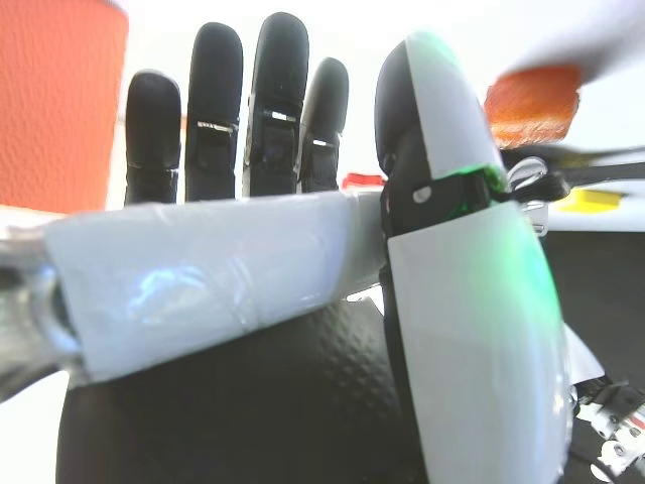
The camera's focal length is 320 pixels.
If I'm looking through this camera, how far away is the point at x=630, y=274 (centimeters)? Roughly 49.9cm from the viewpoint.
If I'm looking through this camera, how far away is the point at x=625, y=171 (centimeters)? Roughly 21.0cm from the viewpoint.
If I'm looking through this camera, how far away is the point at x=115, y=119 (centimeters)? Roughly 15.7cm from the viewpoint.
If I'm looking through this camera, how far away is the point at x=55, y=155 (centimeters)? Roughly 13.9cm from the viewpoint.
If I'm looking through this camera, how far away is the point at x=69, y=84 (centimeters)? Roughly 13.8cm from the viewpoint.
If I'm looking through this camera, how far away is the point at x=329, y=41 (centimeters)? Roughly 15.9cm from the viewpoint.
